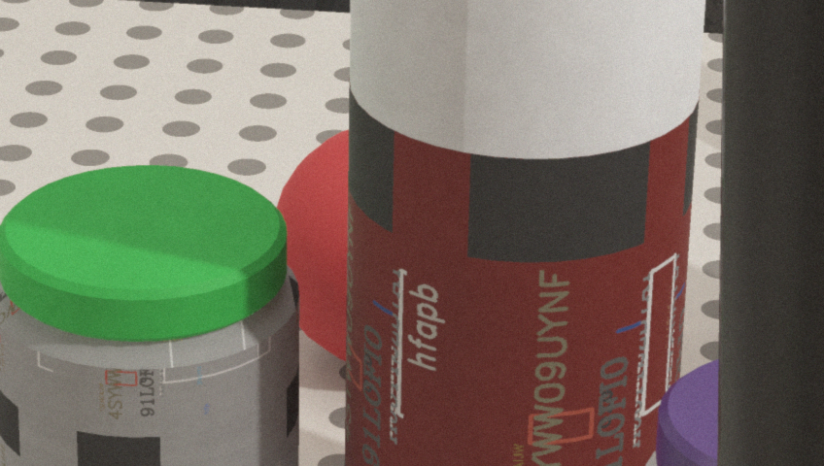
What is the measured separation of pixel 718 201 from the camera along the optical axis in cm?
107.2

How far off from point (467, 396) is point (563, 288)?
0.127 feet

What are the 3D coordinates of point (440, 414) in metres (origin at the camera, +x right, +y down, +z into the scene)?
(0.007, 0.046, 0.781)

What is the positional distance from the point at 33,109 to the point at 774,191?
67.2 cm

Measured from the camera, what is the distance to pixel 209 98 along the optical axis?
3.737 ft

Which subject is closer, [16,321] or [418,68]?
[418,68]

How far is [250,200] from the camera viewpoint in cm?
82.1

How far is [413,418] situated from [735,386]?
284mm

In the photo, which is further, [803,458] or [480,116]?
[480,116]

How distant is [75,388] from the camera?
78.6 centimetres

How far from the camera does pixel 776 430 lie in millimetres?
503

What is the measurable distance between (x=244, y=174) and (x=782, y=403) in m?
0.598

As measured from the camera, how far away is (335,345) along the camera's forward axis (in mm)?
941

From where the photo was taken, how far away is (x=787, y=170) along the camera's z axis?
0.483 m

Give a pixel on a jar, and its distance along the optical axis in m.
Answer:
(148, 323), 0.778 m

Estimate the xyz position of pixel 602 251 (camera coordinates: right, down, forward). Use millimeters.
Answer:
(47, 5, 760)

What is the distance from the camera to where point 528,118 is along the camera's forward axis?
2.423 feet

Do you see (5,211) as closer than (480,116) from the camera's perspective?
No
